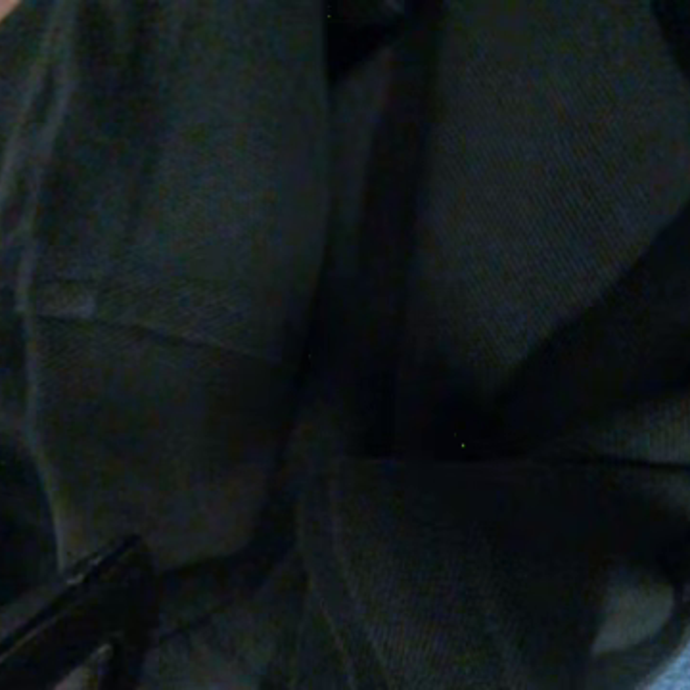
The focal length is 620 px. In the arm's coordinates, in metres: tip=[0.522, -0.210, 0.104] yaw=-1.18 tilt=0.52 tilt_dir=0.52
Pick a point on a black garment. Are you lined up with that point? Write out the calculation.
Black garment: at (401, 313)
Going straight down, the gripper lands at: (397, 571)
Gap right in the picture ≈ -0.001 m
Gap up in the picture ≈ 0.042 m
Picture right, in the arm's axes = (cos(yaw), sin(yaw)) = (cos(-1.18), sin(-1.18)) = (0.381, -0.925)
Picture up, in the arm's axes = (-sin(yaw), cos(yaw)) = (0.925, 0.381)
Move = gap right × picture right + gap up × picture up = -0.001 × (0.381, -0.925) + 0.042 × (0.925, 0.381) = (0.038, 0.017) m
New position = tip + move = (0.522, -0.210) + (0.038, 0.017) = (0.560, -0.193) m
Length of the move = √(0.038² + 0.017²) = 0.042 m
Lined up (within 0.02 m)? 0.042 ≥ 0.02, so no
